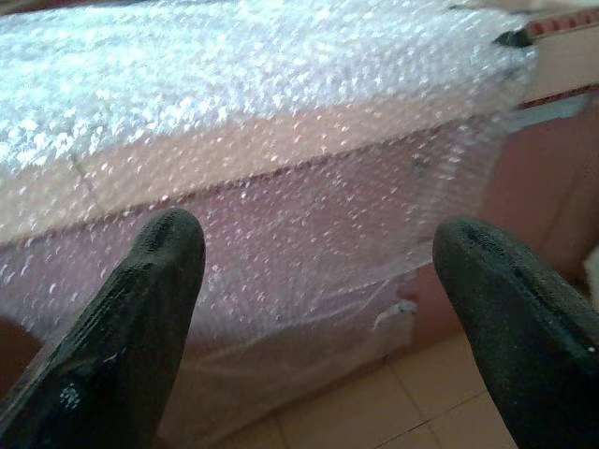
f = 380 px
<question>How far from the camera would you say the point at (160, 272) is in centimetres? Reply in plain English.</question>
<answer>Around 7.3 centimeters.</answer>
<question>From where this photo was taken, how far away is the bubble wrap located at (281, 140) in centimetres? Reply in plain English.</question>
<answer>Estimated at 26.4 centimeters.</answer>
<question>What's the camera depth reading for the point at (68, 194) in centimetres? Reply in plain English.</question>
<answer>23.1 centimeters, roughly.</answer>
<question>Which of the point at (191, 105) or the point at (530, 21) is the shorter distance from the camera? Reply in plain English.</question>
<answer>the point at (191, 105)</answer>
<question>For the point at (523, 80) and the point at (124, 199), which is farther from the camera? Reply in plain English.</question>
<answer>The point at (523, 80) is the farther one.</answer>
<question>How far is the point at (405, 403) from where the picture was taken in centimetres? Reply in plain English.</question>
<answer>79.3 centimeters from the camera.</answer>
